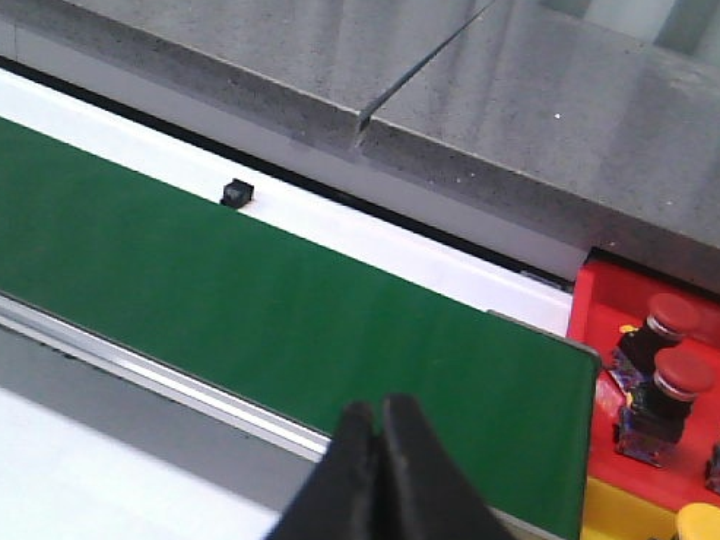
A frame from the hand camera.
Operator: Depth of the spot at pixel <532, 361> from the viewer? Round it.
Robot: Approximately 44 cm.
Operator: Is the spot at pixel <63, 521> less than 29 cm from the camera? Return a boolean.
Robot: false
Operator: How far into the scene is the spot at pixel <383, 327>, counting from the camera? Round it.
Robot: The camera is 43 cm from the spot at pixel <383, 327>.
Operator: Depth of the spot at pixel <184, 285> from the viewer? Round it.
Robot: Close to 42 cm.
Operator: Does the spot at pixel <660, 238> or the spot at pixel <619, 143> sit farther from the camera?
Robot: That would be the spot at pixel <619, 143>.
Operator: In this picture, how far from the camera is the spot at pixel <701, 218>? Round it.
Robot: Looks like 60 cm.
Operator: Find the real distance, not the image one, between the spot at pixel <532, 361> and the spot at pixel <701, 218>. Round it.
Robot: Straight line: 26 cm.
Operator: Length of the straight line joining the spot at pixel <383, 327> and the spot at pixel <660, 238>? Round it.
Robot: They're about 28 cm apart.
